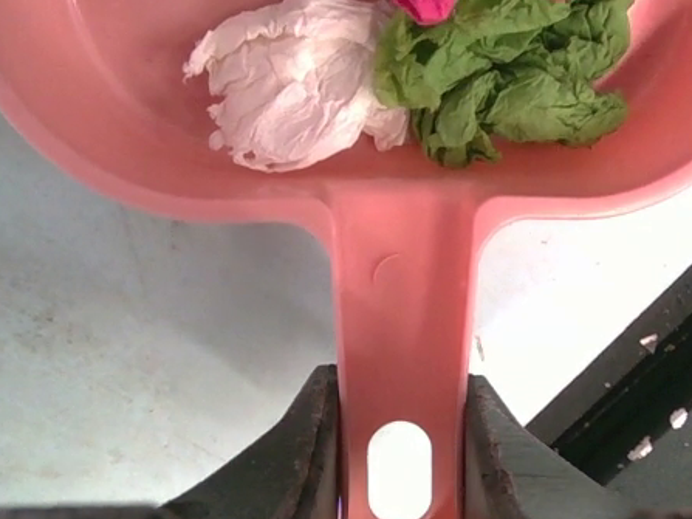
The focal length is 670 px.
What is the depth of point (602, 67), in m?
0.128
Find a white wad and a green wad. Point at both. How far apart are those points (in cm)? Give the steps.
White wad: at (294, 78), depth ≈ 12.2 cm
Green wad: at (511, 67), depth ≈ 12.5 cm
Difference in the image plane ≈ 4.0 cm
Depth difference = 12.5 - 12.2 = 0.3 cm
Distance = sqrt(difference in the image plane^2 + depth difference^2) = sqrt(4.0^2 + 0.3^2) = 4.0 cm
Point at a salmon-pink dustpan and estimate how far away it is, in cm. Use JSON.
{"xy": [70, 75], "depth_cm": 12.0}
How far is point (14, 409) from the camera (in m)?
0.157
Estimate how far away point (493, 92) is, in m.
0.126
